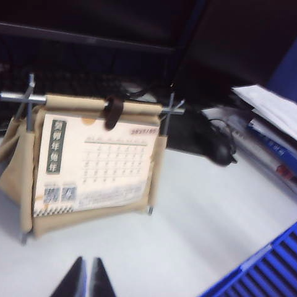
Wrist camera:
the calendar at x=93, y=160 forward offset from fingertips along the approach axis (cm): 22
